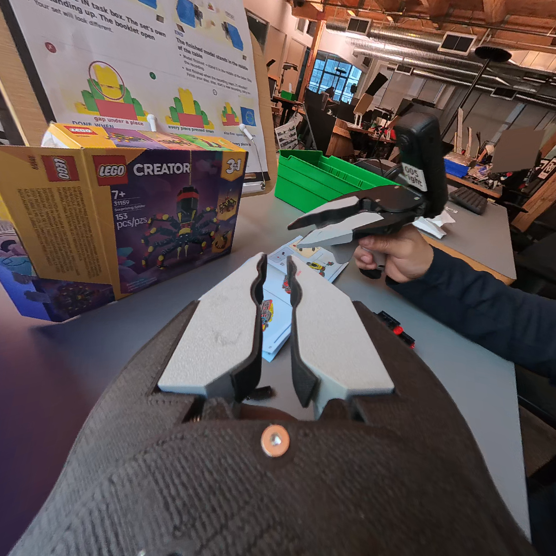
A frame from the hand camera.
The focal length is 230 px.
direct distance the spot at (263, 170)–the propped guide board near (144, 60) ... 205 mm.
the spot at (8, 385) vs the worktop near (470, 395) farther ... The worktop near (470, 395).
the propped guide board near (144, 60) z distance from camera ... 247 mm.
